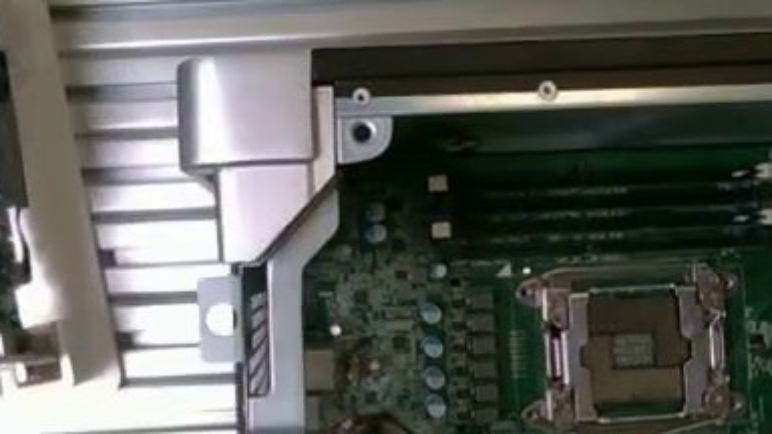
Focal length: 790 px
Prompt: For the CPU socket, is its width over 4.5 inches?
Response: no

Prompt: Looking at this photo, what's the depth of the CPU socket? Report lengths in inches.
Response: 14.2

